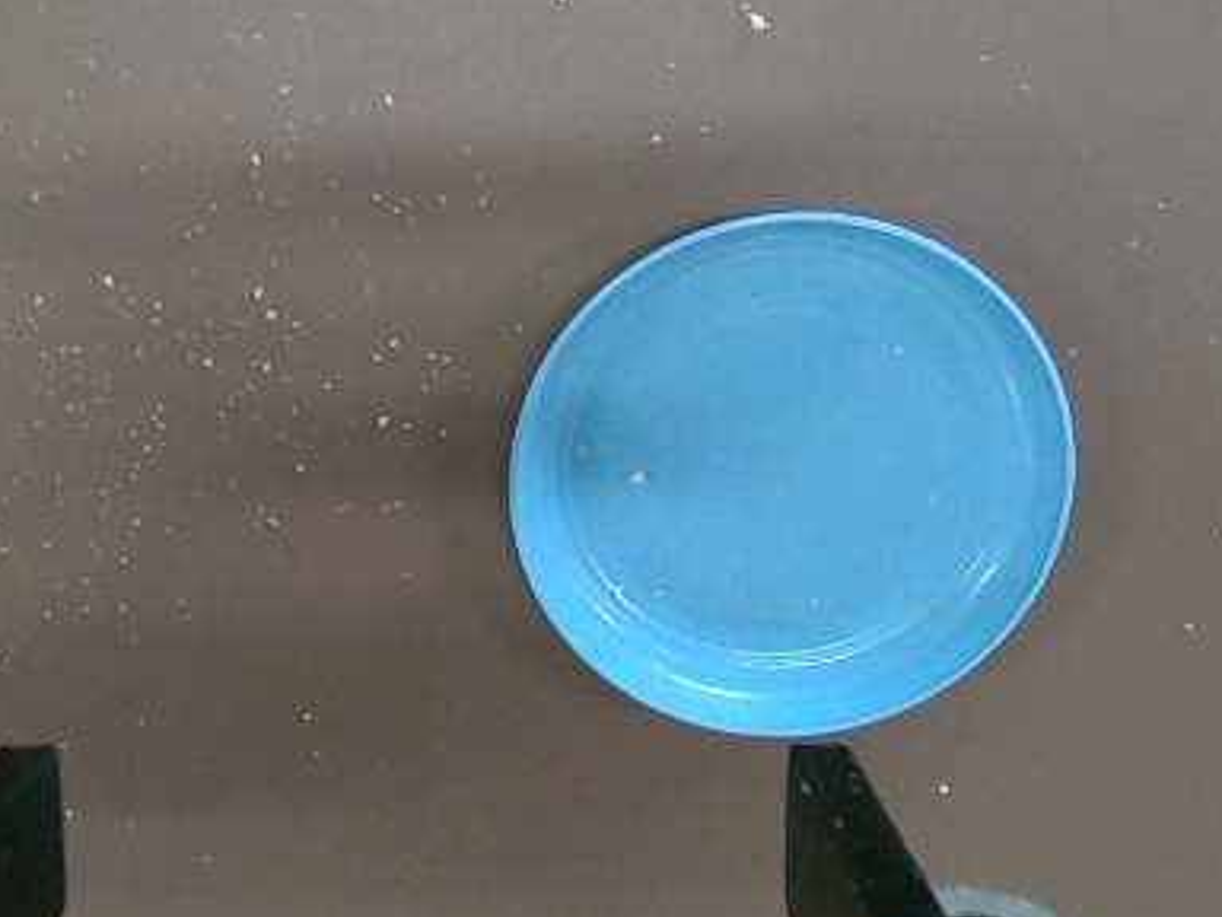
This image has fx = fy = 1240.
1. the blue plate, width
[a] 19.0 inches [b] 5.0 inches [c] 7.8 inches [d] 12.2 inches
c
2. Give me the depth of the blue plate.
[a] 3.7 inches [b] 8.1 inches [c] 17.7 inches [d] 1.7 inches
c
